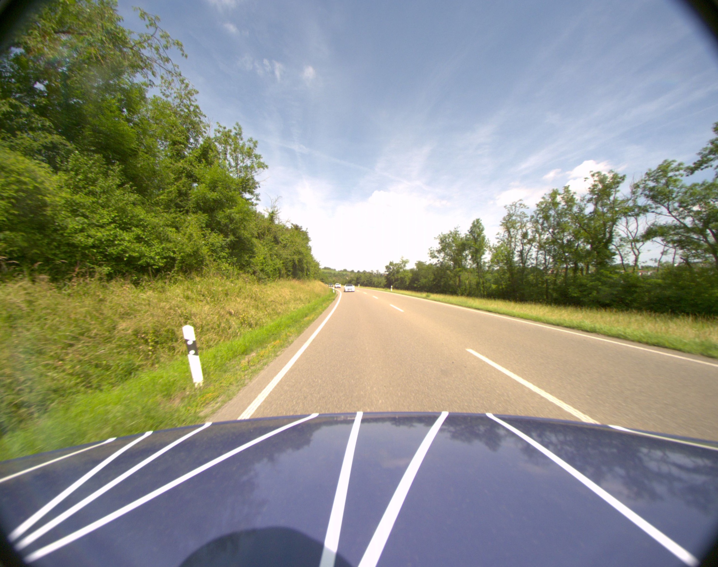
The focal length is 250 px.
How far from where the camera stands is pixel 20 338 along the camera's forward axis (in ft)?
13.5

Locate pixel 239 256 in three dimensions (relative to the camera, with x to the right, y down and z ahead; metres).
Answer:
(-7.38, -1.84, 15.38)

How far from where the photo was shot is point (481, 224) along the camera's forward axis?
159 ft

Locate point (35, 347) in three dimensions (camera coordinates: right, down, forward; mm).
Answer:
(-5031, 944, 3898)

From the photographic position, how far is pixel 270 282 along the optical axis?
19.1 m

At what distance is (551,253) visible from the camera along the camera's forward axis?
33645 millimetres

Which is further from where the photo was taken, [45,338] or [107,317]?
[107,317]

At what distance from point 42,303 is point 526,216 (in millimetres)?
53018

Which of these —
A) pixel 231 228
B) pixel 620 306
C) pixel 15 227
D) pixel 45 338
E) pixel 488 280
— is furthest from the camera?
pixel 488 280

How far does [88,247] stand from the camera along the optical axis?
6.38 meters

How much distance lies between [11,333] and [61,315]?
56 centimetres

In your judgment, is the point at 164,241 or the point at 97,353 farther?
the point at 164,241

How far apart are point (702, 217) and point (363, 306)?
32592 millimetres

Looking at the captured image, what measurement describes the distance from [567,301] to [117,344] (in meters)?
39.9

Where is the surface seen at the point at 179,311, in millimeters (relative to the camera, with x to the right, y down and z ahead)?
(-5307, 745, 7407)

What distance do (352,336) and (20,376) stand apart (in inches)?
247

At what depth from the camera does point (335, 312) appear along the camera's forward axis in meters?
14.6

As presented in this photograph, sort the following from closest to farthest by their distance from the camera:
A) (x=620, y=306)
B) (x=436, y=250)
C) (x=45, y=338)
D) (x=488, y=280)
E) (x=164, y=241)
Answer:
(x=45, y=338) → (x=164, y=241) → (x=620, y=306) → (x=488, y=280) → (x=436, y=250)

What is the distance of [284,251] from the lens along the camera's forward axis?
1039 inches

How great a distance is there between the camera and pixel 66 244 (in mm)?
5909

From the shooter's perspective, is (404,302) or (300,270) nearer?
(404,302)

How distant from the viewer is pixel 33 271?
5.64m

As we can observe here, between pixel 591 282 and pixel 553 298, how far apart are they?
5944 mm
